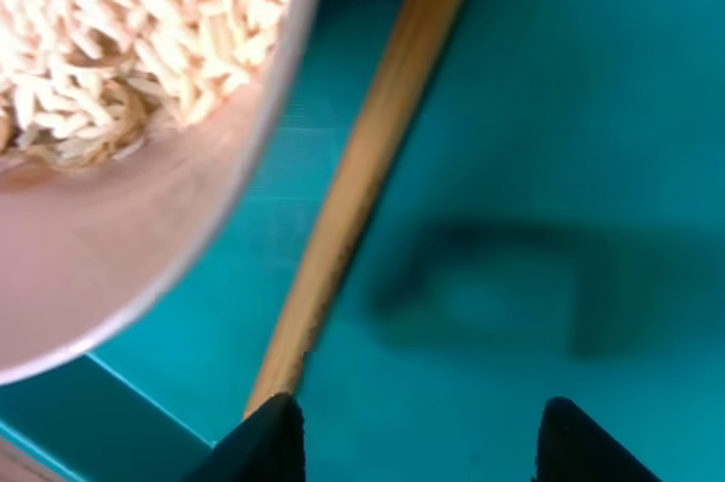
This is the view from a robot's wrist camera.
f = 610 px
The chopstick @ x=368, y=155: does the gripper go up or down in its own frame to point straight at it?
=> In the end effector's frame, pointing straight at the chopstick @ x=368, y=155 requires the gripper to move up.
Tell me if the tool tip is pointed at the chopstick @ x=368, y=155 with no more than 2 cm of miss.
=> No.
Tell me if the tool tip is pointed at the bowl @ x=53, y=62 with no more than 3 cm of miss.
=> No.
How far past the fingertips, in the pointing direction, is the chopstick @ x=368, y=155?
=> Ignoring sideways offset, the chopstick @ x=368, y=155 is ahead of the fingertips along the tool axis by 1.6 cm.
